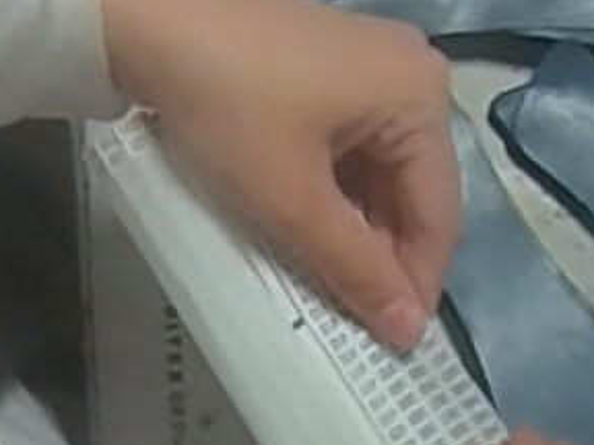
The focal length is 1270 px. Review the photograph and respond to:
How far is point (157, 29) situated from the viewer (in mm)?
313

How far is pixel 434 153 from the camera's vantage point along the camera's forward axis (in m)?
0.333

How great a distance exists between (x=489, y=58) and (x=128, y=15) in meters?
0.201

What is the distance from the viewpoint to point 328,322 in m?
0.344

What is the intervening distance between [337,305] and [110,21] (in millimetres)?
98

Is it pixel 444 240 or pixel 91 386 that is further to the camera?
pixel 91 386

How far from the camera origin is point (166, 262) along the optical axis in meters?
0.338

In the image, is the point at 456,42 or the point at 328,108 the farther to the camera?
the point at 456,42

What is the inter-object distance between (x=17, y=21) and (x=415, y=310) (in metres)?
0.128

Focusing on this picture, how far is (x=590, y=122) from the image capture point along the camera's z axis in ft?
1.519

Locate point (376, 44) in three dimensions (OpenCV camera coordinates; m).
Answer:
(0.020, -0.046, 0.327)

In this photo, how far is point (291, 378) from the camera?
34.2cm

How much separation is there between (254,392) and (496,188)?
0.520ft

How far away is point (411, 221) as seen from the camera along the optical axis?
1.118 ft

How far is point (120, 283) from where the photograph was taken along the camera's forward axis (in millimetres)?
467

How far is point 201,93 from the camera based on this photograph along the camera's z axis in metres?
0.312

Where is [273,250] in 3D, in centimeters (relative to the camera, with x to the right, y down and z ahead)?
(-0.6, 0.7, 33.8)

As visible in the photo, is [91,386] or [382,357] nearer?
[382,357]

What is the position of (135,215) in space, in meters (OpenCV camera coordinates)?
(-0.043, -0.002, 0.335)

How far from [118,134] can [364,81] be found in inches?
2.60

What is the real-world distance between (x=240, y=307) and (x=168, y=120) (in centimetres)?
5.7
